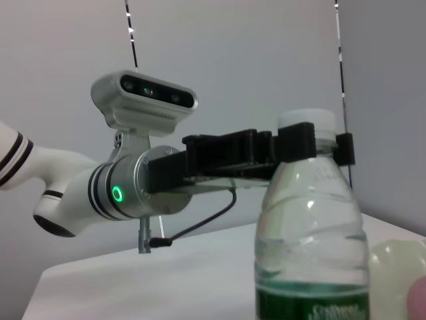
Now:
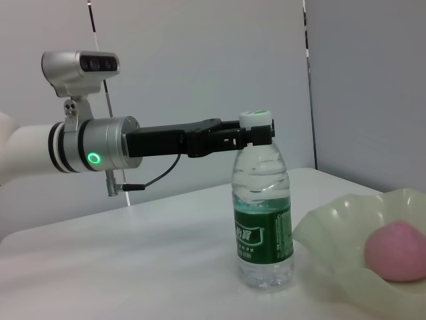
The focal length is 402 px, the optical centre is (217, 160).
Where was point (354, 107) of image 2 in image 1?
[393, 146]
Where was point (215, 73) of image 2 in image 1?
[251, 108]
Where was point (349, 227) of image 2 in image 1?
[391, 274]
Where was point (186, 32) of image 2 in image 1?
[224, 68]
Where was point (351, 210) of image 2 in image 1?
[393, 256]
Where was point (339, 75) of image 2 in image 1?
[378, 113]
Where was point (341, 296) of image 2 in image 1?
out of view
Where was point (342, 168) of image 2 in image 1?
[380, 207]
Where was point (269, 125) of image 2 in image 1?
moved
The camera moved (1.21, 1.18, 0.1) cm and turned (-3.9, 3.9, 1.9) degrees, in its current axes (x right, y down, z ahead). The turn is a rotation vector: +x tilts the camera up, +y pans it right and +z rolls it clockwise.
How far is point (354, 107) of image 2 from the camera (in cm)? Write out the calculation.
Same point in image 1: (393, 146)
Lens distortion: small
Without the rotation = (393, 146) rotated by (3.9, -3.9, -1.9) degrees = (361, 114)
Parallax in x = 361 − 354 = 7 px, too small to triangulate
Depth ≈ 71.1 cm
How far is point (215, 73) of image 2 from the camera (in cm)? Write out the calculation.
Same point in image 1: (251, 108)
Lens distortion: small
Without the rotation = (251, 108) rotated by (3.9, -3.9, -1.9) degrees = (222, 79)
Parallax in x = 222 − 215 = 7 px, too small to triangulate
Depth ≈ 77.3 cm
